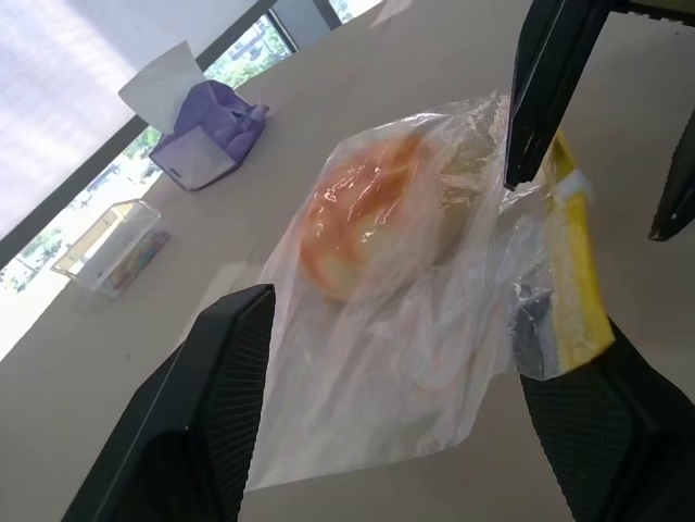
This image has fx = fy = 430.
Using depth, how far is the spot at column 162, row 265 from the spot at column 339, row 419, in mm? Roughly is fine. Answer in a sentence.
Going straight from the spot at column 162, row 265 to the spot at column 339, row 419 covers 308mm.
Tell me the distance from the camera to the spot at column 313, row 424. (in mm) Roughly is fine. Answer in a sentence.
The z-distance from the camera to the spot at column 313, row 424 is 170mm.
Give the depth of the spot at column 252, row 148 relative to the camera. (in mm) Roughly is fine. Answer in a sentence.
The estimated depth of the spot at column 252, row 148 from the camera is 495mm.
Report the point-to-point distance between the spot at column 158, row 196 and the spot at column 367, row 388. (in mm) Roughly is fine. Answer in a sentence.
The estimated distance from the spot at column 367, row 388 to the spot at column 158, row 196 is 534mm.
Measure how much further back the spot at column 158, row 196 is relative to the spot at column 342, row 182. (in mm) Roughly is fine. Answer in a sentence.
The additional distance from the camera to the spot at column 158, row 196, beyond the spot at column 342, row 182, is 372mm.
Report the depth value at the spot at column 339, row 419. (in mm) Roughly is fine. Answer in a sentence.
The spot at column 339, row 419 is at a depth of 164mm.
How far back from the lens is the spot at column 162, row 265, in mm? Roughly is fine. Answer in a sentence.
From the viewpoint of this photo, the spot at column 162, row 265 is 411mm away.
